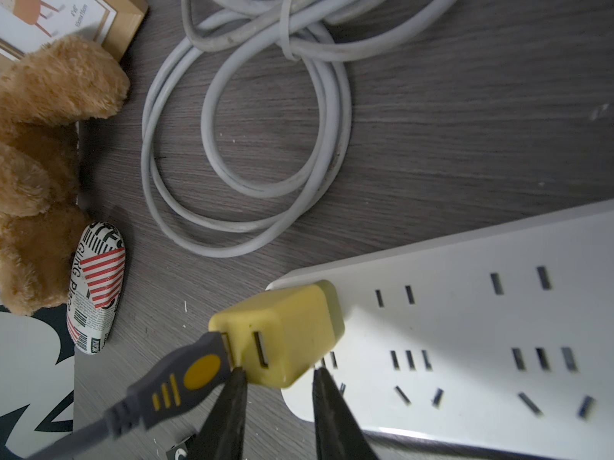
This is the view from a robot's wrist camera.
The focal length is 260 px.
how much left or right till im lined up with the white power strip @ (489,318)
7.3 cm right.

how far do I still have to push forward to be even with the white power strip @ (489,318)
Roughly 0.8 cm.

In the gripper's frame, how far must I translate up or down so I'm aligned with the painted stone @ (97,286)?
8.0 cm down.

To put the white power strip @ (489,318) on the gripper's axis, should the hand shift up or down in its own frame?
Up.

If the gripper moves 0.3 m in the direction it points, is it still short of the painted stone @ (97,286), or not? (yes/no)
No.

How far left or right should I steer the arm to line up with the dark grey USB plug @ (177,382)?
3.5 cm left.

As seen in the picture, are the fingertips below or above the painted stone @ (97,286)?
Below.

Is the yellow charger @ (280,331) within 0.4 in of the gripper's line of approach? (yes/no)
No.

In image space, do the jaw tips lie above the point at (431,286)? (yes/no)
No.

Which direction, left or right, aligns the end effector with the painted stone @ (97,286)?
Left.

